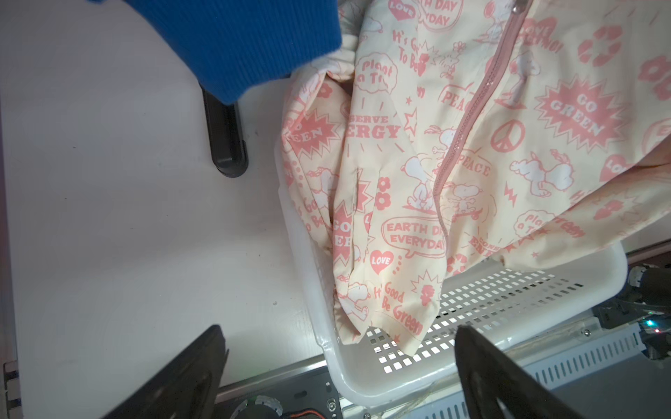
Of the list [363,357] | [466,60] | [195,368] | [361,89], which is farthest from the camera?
[363,357]

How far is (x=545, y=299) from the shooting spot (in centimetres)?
25.7

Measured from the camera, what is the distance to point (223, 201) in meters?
0.313

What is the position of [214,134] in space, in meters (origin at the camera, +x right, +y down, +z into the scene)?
(-0.150, -0.083, 0.289)

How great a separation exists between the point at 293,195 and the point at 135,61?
32.7 cm

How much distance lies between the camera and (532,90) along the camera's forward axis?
0.213 m

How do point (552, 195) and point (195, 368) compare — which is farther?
point (552, 195)

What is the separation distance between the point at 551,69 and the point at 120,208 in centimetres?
48.8

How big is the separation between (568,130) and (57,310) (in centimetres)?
56.2

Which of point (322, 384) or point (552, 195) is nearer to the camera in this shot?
point (552, 195)

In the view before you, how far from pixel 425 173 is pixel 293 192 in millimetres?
117

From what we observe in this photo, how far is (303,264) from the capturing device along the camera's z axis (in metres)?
0.220

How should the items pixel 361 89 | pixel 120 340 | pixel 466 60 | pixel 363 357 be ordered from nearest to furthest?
1. pixel 361 89
2. pixel 466 60
3. pixel 363 357
4. pixel 120 340

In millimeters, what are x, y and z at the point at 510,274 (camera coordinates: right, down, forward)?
(227, 83, 307)

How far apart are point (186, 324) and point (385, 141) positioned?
1.008ft

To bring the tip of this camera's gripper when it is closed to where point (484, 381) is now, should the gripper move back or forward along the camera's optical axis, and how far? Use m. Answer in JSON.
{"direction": "back", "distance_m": 0.021}

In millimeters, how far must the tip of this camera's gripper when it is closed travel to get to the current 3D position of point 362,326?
108

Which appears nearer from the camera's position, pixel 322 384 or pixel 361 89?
pixel 361 89

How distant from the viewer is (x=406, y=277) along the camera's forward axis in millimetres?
204

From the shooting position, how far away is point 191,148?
31.6 centimetres

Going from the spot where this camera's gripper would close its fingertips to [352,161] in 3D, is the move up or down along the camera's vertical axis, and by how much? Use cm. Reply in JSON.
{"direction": "up", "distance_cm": 8.3}

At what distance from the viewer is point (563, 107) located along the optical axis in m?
0.210

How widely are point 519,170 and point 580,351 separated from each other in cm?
33.3

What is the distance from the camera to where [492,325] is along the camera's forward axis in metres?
0.245

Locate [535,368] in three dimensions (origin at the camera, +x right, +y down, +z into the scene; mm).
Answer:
(289, 221, 339)

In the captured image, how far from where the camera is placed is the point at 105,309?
278 mm

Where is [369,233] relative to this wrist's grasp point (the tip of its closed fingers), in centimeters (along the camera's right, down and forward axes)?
(2.7, -3.0, 9.6)
